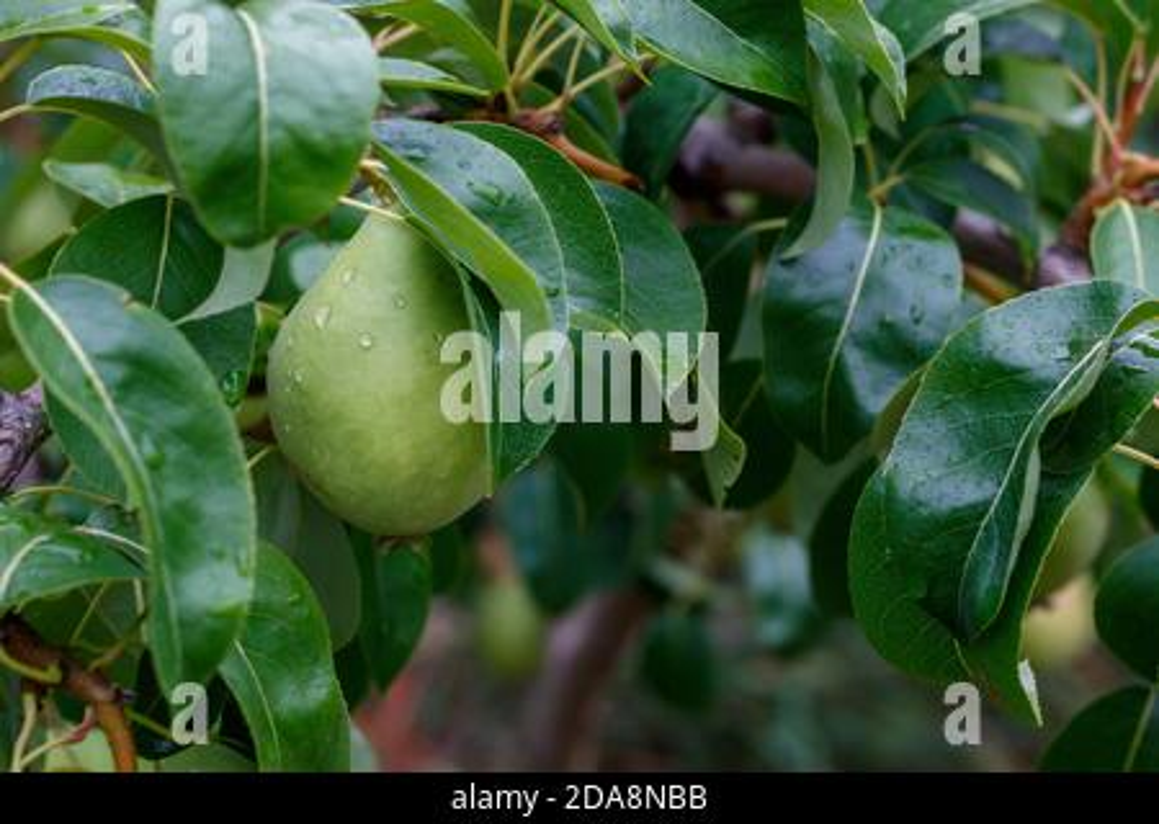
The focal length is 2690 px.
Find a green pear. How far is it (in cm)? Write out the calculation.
Pixel: (377, 387)
Edge pixels: (364, 222), (392, 534)
Size in pixels = √((392 − 364)² + (534 − 222)²) = 313 px
Physical size ≈ 8.8 cm
Distance = focal length × physical size ÷ size in pixels = 2690 × 8.8 ÷ 313 = 75.6 cm
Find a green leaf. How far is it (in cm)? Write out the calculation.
Pixel: (153, 454)
Edge pixels: (81, 279), (230, 639)
Size in pixels = √((230 − 81)² + (639 − 279)²) = 390 px
Physical size ≈ 9.6 cm
Distance = focal length × physical size ÷ size in pixels = 2690 × 9.6 ÷ 390 = 66.2 cm
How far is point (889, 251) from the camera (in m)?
0.907
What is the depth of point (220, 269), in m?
0.797
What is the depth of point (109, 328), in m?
0.682
